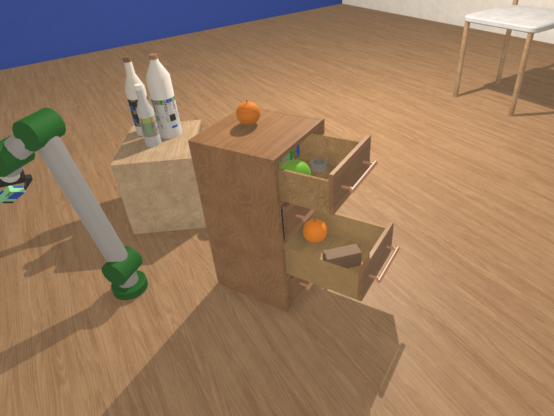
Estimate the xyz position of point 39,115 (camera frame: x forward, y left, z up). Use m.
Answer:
(1.142, 0.633, 0.246)

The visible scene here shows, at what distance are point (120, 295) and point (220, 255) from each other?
0.36m

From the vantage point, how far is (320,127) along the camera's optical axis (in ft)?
3.94

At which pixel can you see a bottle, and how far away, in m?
(163, 99), 1.595 m

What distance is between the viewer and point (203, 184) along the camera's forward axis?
3.960 ft

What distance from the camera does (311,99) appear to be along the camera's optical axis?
276.2 cm

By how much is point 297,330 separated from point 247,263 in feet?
0.81

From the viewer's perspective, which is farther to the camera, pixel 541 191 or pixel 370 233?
pixel 541 191

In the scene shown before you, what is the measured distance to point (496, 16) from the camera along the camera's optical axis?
2299 millimetres

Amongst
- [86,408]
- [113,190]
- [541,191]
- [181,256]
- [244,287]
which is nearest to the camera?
[86,408]

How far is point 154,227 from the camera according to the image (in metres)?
1.70

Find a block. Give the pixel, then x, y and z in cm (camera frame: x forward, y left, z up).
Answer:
[343,256], at (121.8, -19.0, -13.7)

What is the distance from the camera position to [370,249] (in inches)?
51.47

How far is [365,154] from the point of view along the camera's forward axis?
1122mm

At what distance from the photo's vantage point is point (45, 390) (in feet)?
3.79

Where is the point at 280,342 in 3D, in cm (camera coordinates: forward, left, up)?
(122.5, -0.9, -38.5)

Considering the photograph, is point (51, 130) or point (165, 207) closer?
point (51, 130)

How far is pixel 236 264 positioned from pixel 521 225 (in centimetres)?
105.5

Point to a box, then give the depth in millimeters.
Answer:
(11,193), 1375 millimeters

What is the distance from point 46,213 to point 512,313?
183.7cm
